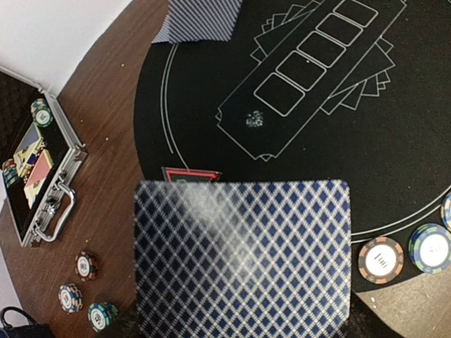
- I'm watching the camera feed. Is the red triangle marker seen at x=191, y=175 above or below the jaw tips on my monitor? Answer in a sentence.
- In the shot, the red triangle marker seen at x=191, y=175 is above the jaw tips.
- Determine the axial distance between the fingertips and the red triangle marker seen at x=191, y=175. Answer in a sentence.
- In the gripper's forward direction, the gap from the tips to the red triangle marker seen at x=191, y=175 measures 174 millimetres.
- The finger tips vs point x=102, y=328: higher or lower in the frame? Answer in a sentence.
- In the frame, the finger tips appear higher than point x=102, y=328.
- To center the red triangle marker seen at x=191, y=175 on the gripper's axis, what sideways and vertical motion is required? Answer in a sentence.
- In the gripper's own frame, pointing the fingers straight at the red triangle marker seen at x=191, y=175 calls for a shift of 58 millimetres to the left and 42 millimetres down.
